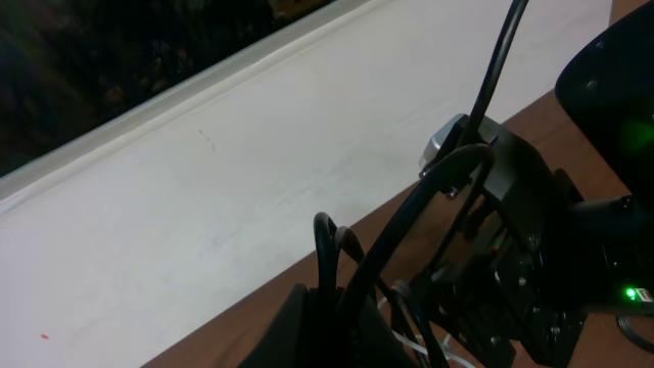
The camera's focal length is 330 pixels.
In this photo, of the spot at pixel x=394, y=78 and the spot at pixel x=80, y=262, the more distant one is the spot at pixel x=394, y=78.
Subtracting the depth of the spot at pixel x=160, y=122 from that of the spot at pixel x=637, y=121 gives -34.1 centimeters.
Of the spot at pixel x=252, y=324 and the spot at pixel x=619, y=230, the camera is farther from the spot at pixel x=252, y=324.
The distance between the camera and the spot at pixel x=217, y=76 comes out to 44.9 centimeters.
